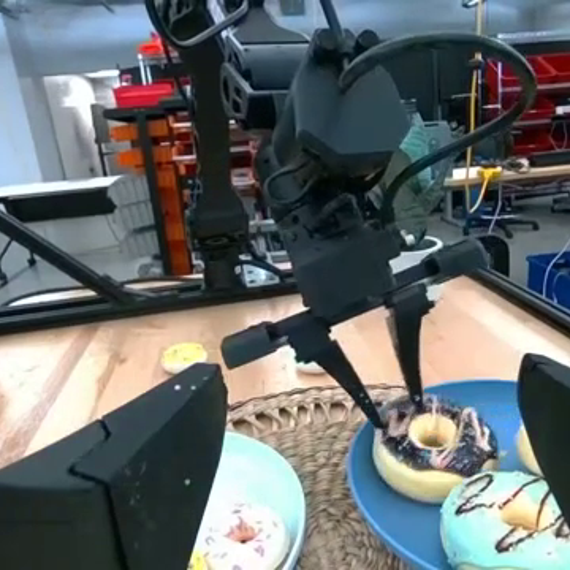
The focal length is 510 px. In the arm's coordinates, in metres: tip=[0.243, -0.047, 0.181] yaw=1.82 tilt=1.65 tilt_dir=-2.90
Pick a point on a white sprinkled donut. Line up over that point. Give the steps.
White sprinkled donut: at (244, 543)
Where the gripper would land: below the image
Gap right in the image ≈ -0.070 m
Gap up in the image ≈ 0.130 m
Image right, in the arm's axes = (cos(yaw), sin(yaw)) = (cos(1.82), sin(1.82)) = (-0.247, 0.969)
Image up, in the arm's axes = (-sin(yaw), cos(yaw)) = (-0.969, -0.247)
Move = gap right × image right + gap up × image up = -0.070 × (-0.247, 0.969) + 0.130 × (-0.969, -0.247) = (-0.109, -0.100) m
Target = tip + move = (0.243, -0.047) + (-0.109, -0.100) = (0.134, -0.147) m
Distance to move = √((-0.109)² + (-0.100)²) = 0.148 m
Lined up to begin with (within 0.02 m)? 0.148 ≥ 0.02, so no
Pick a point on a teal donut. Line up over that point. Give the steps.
Teal donut: at (486, 545)
Where the gripper would land: below the image
Gap right in the image ≈ 0.055 m
Gap up in the image ≈ 0.101 m
Image right, in the arm's axes = (cos(yaw), sin(yaw)) = (cos(1.82), sin(1.82)) = (-0.247, 0.969)
Image up, in the arm's axes = (-sin(yaw), cos(yaw)) = (-0.969, -0.247)
Move = gap right × image right + gap up × image up = 0.055 × (-0.247, 0.969) + 0.101 × (-0.969, -0.247) = (-0.111, 0.028) m
Target = tip + move = (0.243, -0.047) + (-0.111, 0.028) = (0.132, -0.019) m
Distance to move = √((-0.111)² + 0.028²) = 0.114 m
Lined up to begin with (within 0.02 m)? 0.114 ≥ 0.02, so no
